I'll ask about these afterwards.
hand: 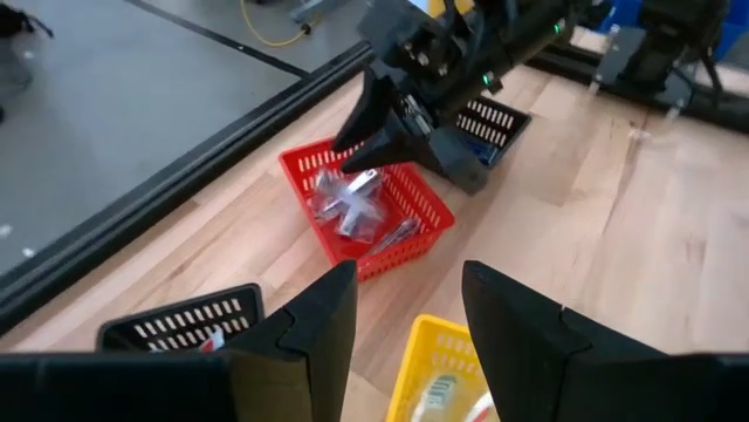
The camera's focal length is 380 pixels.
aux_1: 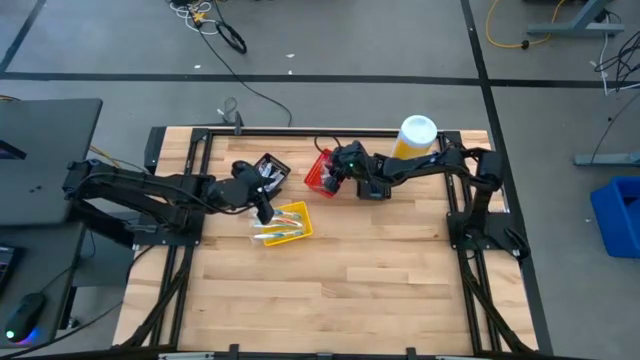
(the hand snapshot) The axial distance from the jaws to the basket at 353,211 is 269 millimeters.
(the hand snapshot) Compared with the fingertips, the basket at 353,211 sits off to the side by 36 millimeters left.
